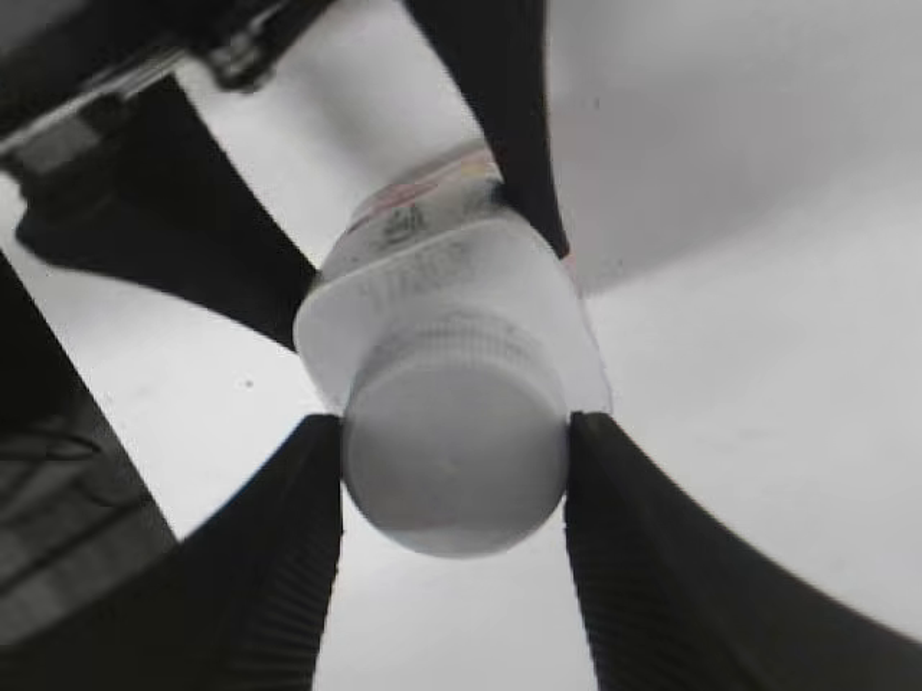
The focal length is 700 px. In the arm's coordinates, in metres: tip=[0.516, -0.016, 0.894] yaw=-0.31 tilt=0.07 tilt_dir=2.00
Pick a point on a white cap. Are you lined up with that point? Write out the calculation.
White cap: pixel (455, 435)
Spot straight below the gripper: (457, 467)
Offset right in the picture ≈ 0.000 m
Offset up in the picture ≈ 0.012 m
Picture right, in the arm's axes = (cos(yaw), sin(yaw)) = (cos(-0.31), sin(-0.31)) = (0.952, -0.305)
Picture up, in the arm's axes = (-sin(yaw), cos(yaw)) = (0.305, 0.952)
Move = offset right × picture right + offset up × picture up = 0.000 × (0.952, -0.305) + 0.012 × (0.305, 0.952) = (0.004, 0.011) m
Goal = tip + move = (0.516, -0.016) + (0.004, 0.011) = (0.520, -0.005) m
Distance to move = √(0.004² + 0.011²) = 0.012 m
Lined up (within 0.02 m)? 0.012 < 0.02, so yes
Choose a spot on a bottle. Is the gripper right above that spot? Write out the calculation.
Bottle: pixel (442, 337)
Spot straight below the gripper: (457, 467)
Offset right in the picture ≈ -0.002 m
Offset up in the picture ≈ 0.023 m
Picture right, in the arm's axes = (cos(yaw), sin(yaw)) = (cos(-0.31), sin(-0.31)) = (0.952, -0.305)
Picture up, in the arm's axes = (-sin(yaw), cos(yaw)) = (0.305, 0.952)
Move = offset right × picture right + offset up × picture up = -0.002 × (0.952, -0.305) + 0.023 × (0.305, 0.952) = (0.005, 0.023) m
Goal = tip + move = (0.516, -0.016) + (0.005, 0.023) = (0.521, 0.007) m
Distance to move = √(0.005² + 0.023²) = 0.024 m
Lined up (within 0.02 m)? 0.024 ≥ 0.02, so no
